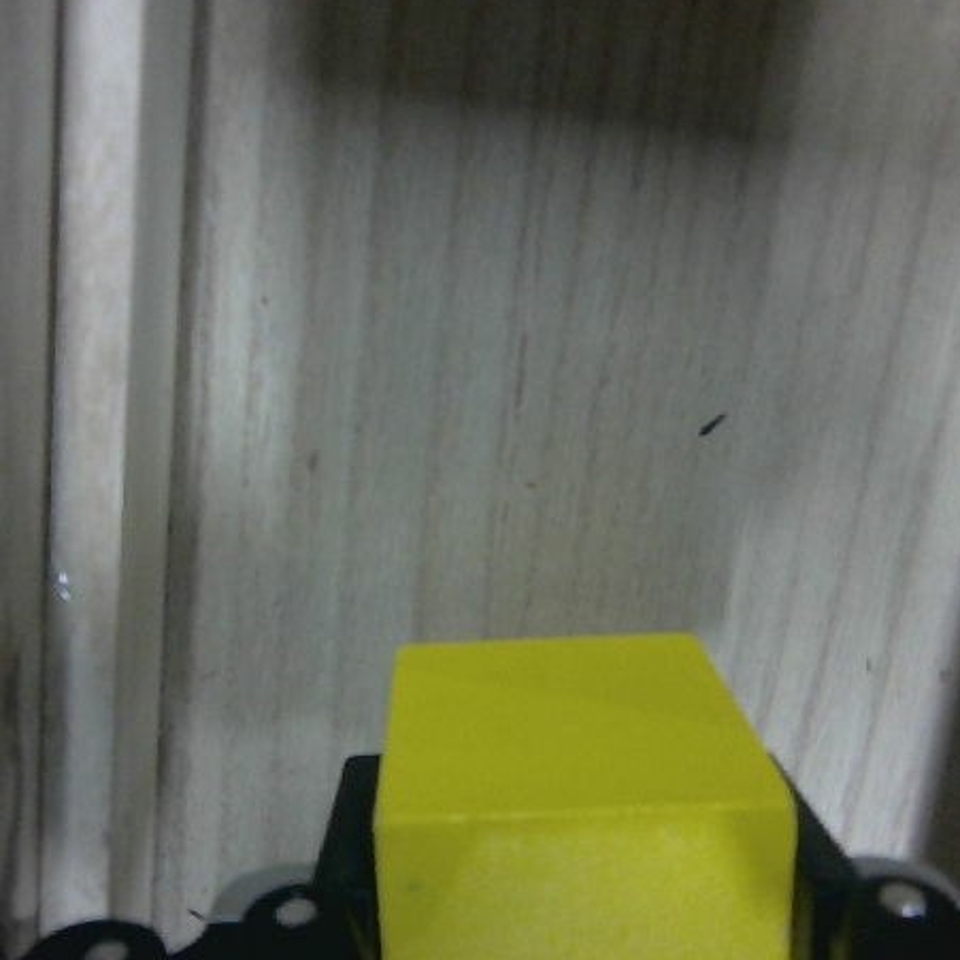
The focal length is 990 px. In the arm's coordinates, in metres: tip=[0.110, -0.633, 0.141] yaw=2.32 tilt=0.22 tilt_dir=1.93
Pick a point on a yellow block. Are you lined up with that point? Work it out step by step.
Yellow block: at (584, 799)
Spot straight below the gripper: (525, 741)
Gap right in the picture ≈ -0.006 m, after correcting for the viewing angle (in raw pixels, the point is right of the landing spot)
Gap up in the picture ≈ 0.022 m, after correcting for the viewing angle (in raw pixels, the point is below the landing spot)
Picture right, in the arm's axes = (cos(yaw), sin(yaw)) = (cos(2.32), sin(2.32)) = (-0.681, 0.732)
Picture up, in the arm's axes = (-sin(yaw), cos(yaw)) = (-0.732, -0.681)
Move = gap right * picture right + gap up * picture up = -0.006 * (-0.681, 0.732) + 0.022 * (-0.732, -0.681) = (-0.012, -0.019) m
Goal = tip + move = (0.110, -0.633) + (-0.012, -0.019) = (0.098, -0.652) m
Length of the move = sqrt((-0.012)^2 + (-0.019)^2) = 0.022 m
Lined up (within 0.02 m)? 0.022 >= 0.02, so no
